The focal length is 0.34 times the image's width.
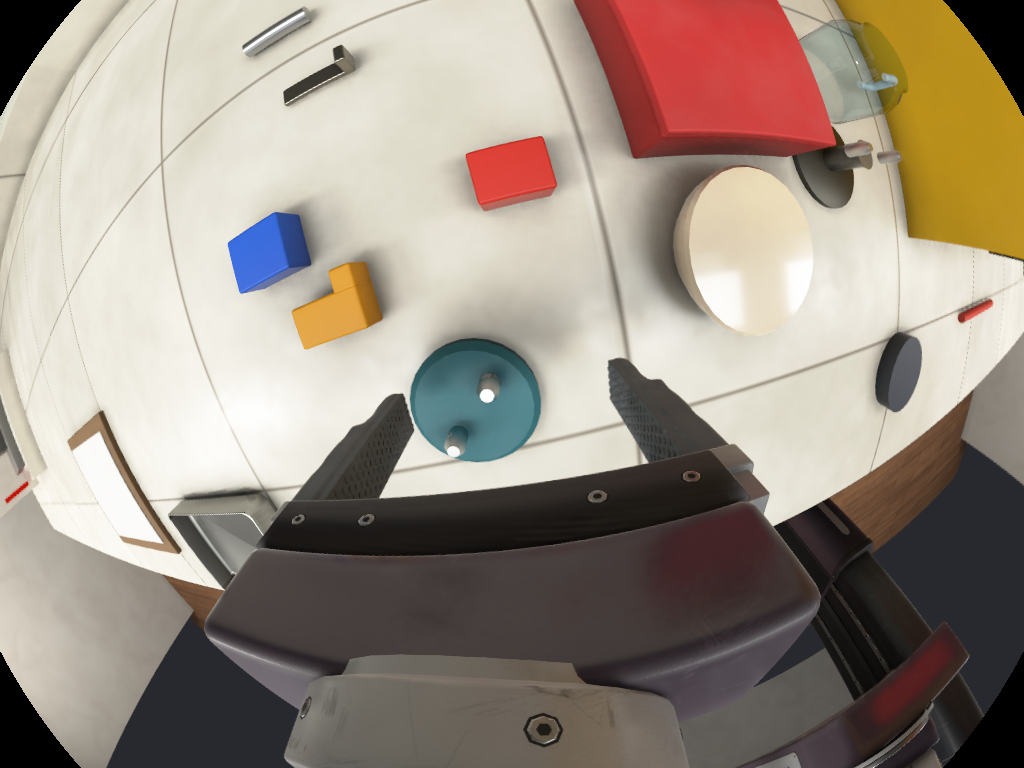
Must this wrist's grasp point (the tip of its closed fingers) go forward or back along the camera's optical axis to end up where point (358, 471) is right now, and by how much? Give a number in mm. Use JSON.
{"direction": "back", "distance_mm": 63}

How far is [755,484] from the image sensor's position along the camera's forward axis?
70mm

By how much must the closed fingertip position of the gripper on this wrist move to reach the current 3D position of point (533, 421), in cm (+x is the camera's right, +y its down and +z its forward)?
(1.7, 1.8, 4.6)

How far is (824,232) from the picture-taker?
18.7 cm

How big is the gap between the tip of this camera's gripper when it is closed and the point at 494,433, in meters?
0.06

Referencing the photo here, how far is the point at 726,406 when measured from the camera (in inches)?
9.50

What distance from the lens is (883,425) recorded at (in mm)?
252

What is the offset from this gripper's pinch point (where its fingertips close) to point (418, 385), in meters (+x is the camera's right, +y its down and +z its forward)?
(-0.058, -0.006, 0.037)

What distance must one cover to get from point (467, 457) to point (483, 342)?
0.08 metres

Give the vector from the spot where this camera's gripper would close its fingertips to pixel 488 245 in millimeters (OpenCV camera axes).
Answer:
(-12, -93, 18)

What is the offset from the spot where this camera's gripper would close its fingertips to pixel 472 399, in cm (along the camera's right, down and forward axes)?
(-2.3, 0.3, 4.0)

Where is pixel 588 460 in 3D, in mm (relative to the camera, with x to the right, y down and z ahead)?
(58, 58, 257)

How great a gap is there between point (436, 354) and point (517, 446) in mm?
84

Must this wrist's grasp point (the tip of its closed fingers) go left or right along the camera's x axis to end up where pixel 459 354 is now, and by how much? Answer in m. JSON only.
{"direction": "left", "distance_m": 0.030}

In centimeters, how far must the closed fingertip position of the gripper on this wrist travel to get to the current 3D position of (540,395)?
5.7

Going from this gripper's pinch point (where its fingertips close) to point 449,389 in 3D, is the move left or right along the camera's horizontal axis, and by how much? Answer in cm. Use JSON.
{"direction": "left", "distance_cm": 3.8}

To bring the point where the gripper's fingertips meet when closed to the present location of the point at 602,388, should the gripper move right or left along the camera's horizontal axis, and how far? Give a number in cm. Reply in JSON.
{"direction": "right", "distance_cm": 6.6}

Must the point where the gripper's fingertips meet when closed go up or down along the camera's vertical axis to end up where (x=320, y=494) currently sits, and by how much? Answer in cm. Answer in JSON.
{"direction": "down", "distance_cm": 3.0}

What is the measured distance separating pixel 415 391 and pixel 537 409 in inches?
3.22

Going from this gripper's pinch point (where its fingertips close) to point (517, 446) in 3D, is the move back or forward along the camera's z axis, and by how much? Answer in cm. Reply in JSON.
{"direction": "forward", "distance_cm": 5.3}
